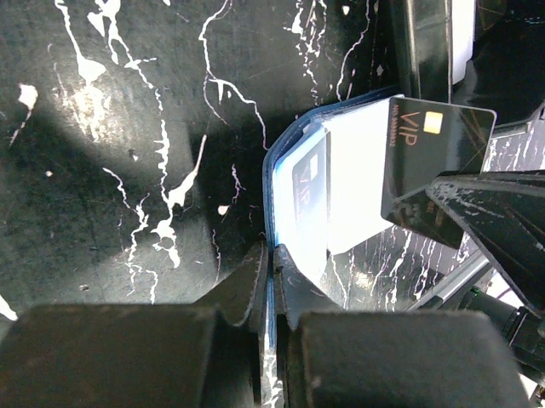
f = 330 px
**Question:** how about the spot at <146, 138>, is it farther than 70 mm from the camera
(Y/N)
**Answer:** Y.

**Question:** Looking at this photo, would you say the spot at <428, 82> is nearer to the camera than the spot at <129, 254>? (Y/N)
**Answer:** N.

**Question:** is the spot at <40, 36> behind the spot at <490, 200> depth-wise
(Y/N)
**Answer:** N.

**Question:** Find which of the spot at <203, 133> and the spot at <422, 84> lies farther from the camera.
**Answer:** Between the spot at <203, 133> and the spot at <422, 84>, the one lying at greater depth is the spot at <422, 84>.

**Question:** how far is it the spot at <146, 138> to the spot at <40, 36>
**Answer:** From the spot at <146, 138> to the spot at <40, 36> it is 45 mm.

